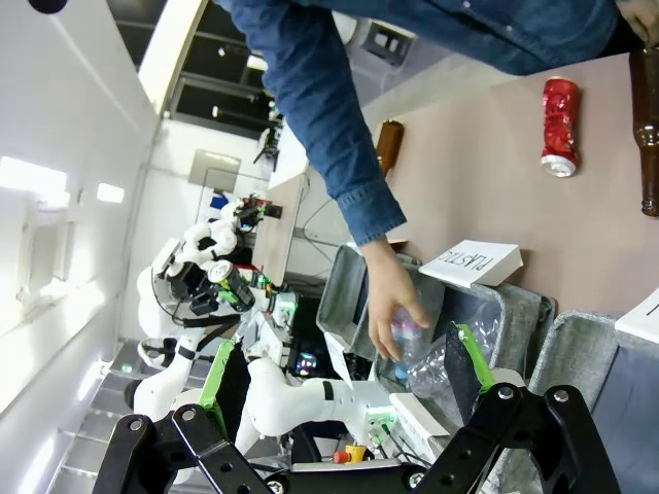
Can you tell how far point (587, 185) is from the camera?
Depth: 36.8 centimeters.

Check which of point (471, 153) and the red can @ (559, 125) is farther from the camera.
It's point (471, 153).

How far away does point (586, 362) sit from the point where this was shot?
Point (586, 362) sits about 31.2 centimeters away.

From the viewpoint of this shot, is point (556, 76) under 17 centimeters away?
nope

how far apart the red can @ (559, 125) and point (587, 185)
I get 8.2 centimeters.

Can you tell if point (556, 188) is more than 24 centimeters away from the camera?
yep

